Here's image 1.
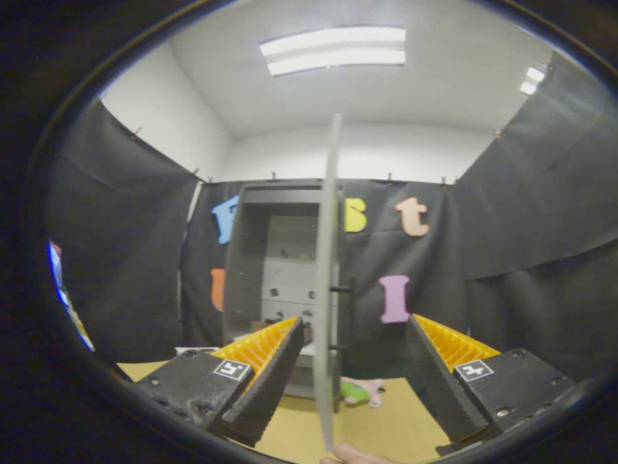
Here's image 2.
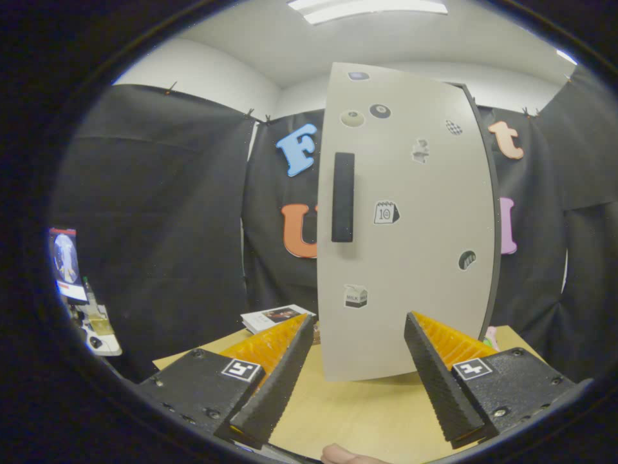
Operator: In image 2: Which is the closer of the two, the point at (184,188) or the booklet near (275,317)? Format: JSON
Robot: {"value": "booklet near (275,317)"}
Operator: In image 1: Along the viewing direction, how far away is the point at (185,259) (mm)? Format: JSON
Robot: {"value_mm": 1238}
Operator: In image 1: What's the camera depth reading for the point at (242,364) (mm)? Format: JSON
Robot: {"value_mm": 75}
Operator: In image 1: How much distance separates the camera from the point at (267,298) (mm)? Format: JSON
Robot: {"value_mm": 879}
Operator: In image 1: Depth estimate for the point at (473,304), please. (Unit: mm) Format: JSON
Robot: {"value_mm": 705}
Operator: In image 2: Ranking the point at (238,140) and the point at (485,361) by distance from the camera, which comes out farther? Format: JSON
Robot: {"value": "point at (238,140)"}
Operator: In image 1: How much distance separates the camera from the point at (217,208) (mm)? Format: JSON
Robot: {"value_mm": 1354}
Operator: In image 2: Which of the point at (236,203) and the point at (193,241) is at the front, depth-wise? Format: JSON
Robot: {"value": "point at (193,241)"}
